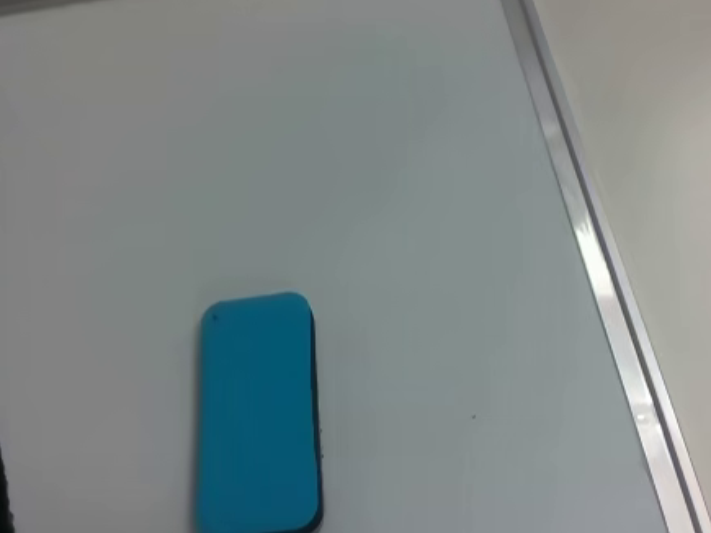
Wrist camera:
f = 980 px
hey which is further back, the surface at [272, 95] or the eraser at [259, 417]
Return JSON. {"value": "surface at [272, 95]"}
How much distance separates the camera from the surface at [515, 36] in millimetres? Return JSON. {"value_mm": 549}
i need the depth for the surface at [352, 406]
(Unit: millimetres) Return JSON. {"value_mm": 422}
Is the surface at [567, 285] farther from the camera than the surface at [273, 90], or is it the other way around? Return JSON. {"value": "surface at [273, 90]"}
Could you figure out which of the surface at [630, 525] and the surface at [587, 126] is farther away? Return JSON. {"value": "surface at [587, 126]"}
